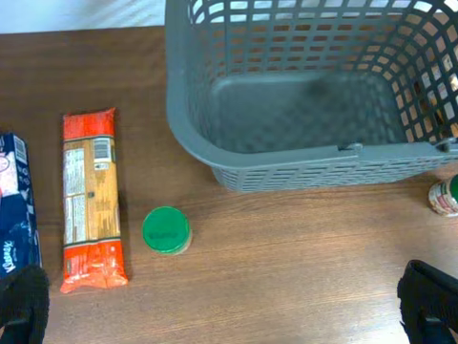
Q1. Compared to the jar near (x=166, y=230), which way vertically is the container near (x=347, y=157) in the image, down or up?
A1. Up.

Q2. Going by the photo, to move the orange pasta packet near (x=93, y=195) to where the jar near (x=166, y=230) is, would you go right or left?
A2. Right.

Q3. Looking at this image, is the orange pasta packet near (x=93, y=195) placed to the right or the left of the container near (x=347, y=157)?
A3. Left.

